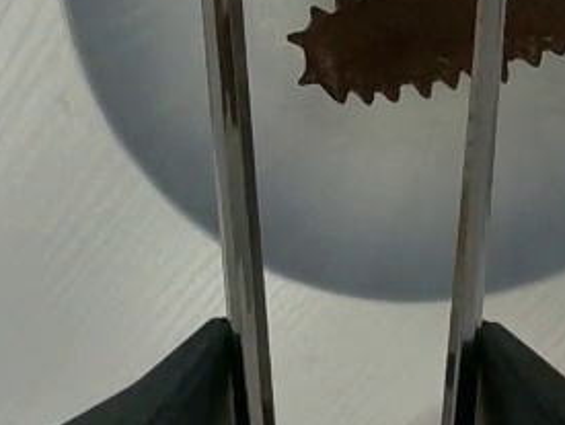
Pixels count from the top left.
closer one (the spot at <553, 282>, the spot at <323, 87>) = The spot at <323, 87>
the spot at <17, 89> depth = 9in
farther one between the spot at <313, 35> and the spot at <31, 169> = The spot at <31, 169>
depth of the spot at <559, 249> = 8in
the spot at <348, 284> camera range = 8in
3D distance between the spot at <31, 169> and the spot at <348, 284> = 4in
